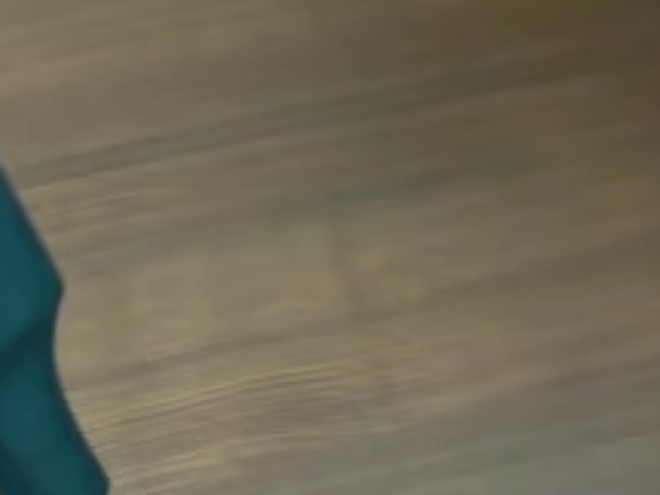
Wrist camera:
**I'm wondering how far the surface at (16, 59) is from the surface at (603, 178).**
Roughly 11.3 inches

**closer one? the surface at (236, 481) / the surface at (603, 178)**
The surface at (236, 481)

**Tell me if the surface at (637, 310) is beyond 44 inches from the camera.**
No

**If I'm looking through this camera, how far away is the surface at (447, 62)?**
Roughly 20.2 inches

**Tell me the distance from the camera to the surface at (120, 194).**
Roughly 17.8 inches

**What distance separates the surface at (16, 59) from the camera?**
Roughly 18.7 inches

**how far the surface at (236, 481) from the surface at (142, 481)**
Roughly 1.5 inches

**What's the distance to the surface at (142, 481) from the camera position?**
Roughly 15.7 inches

